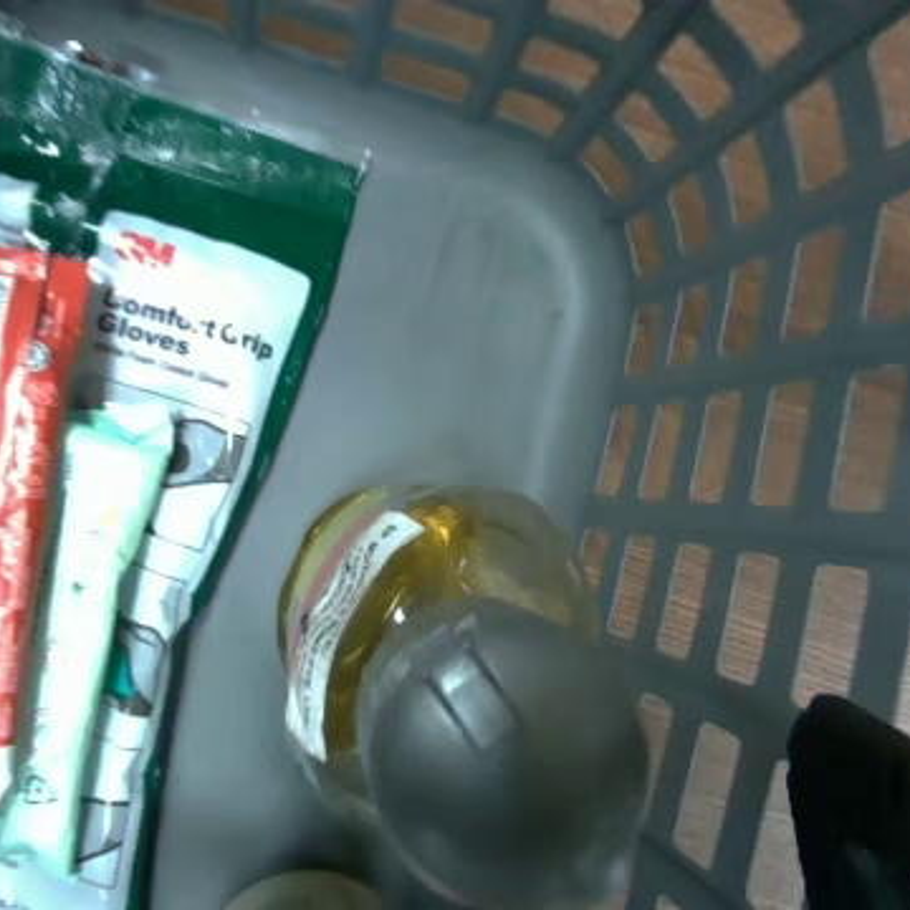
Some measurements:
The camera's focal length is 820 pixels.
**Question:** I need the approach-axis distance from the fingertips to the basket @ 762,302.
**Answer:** The basket @ 762,302: 11.1 cm.

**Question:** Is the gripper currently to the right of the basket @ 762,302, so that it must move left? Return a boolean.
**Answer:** False

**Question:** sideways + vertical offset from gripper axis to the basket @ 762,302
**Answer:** You'd move 8.6 cm to the right and 2.2 cm up.

